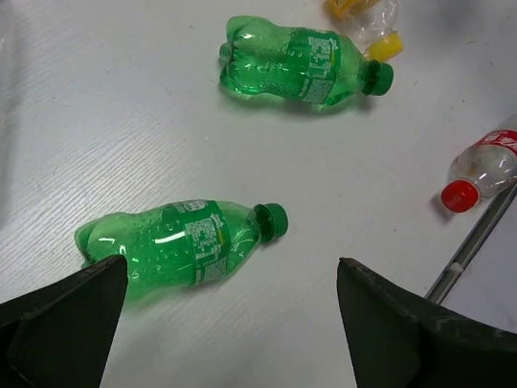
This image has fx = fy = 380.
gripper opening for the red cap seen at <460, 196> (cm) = 3
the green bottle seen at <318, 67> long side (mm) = 163
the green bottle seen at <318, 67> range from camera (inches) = 12
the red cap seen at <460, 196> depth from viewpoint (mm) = 358
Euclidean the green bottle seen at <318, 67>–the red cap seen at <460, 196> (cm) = 18
